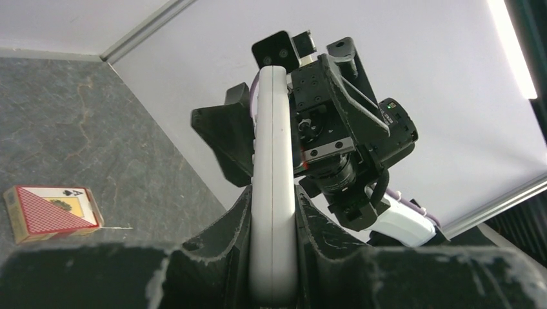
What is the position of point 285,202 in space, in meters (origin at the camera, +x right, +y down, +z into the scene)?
(0.003, 0.018, 0.104)

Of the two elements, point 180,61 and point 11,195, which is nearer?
point 11,195

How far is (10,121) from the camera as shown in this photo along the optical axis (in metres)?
0.385

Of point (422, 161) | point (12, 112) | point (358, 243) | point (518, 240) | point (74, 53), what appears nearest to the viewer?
point (358, 243)

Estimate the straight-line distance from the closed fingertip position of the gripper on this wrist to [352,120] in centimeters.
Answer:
6.6

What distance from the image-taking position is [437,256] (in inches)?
1.31

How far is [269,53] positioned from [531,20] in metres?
2.697

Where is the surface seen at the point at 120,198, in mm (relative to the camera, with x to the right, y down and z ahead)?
(-277, 76, 487)

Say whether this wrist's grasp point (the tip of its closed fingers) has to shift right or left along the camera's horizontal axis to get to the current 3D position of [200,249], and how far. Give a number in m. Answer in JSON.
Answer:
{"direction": "left", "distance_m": 0.017}

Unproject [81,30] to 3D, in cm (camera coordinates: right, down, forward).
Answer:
(-40.6, -25.9, 57.0)

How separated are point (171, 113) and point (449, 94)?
80.2 cm

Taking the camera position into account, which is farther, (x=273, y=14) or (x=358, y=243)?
(x=273, y=14)

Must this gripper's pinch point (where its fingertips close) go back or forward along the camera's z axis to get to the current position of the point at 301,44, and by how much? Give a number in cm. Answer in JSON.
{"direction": "forward", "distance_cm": 12.8}

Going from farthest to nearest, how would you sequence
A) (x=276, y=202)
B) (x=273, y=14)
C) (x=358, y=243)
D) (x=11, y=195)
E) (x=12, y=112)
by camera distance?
(x=273, y=14) > (x=12, y=112) > (x=11, y=195) > (x=276, y=202) > (x=358, y=243)

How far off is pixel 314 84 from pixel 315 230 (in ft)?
0.582

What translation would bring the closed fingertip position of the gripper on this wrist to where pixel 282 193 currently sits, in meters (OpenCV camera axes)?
(0.004, -0.004, -0.043)

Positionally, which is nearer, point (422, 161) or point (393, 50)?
point (393, 50)

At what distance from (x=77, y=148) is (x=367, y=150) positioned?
1.525ft

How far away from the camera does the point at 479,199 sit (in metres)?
0.908

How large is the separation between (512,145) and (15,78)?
1.208m

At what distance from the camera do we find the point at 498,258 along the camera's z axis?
0.108ft

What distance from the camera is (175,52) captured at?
0.753m

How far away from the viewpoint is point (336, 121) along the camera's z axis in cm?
22.9

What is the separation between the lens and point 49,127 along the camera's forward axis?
0.436 meters

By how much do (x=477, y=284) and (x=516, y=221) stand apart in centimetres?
514.1

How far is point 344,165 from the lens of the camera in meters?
0.274

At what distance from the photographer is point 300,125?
234mm
